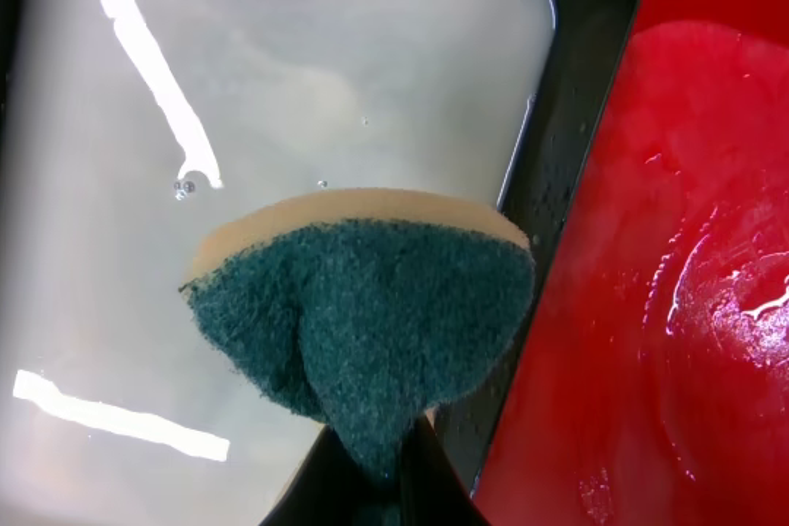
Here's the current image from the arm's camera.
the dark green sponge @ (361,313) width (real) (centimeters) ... 4.0
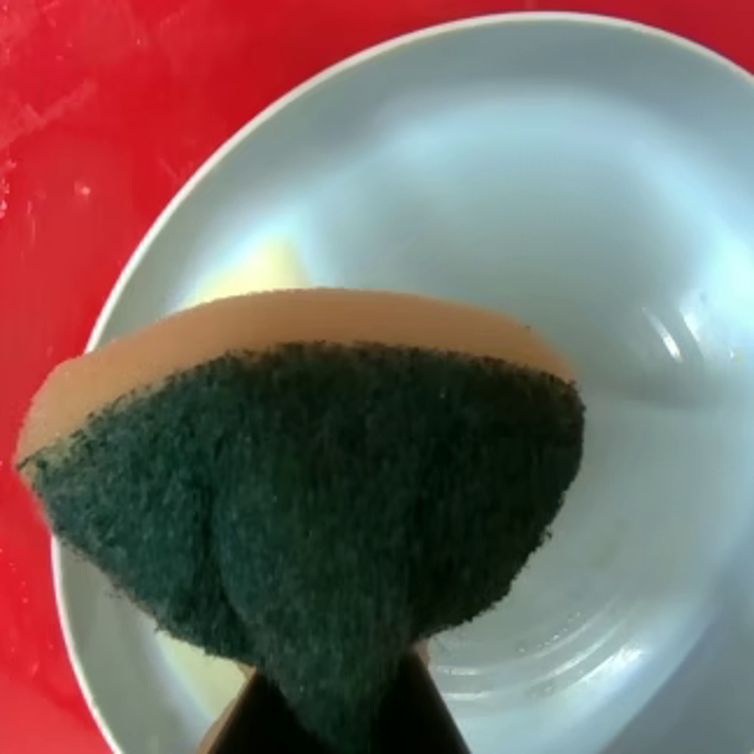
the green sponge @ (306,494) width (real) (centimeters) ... 3.9
